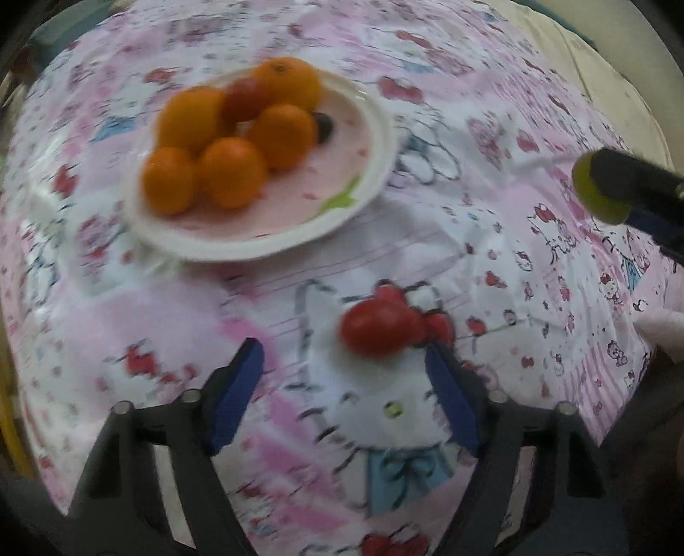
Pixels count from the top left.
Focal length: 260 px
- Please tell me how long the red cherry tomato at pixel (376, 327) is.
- 1.6 inches
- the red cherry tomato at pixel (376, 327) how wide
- 1.2 inches
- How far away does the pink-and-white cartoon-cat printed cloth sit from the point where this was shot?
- 4.4 inches
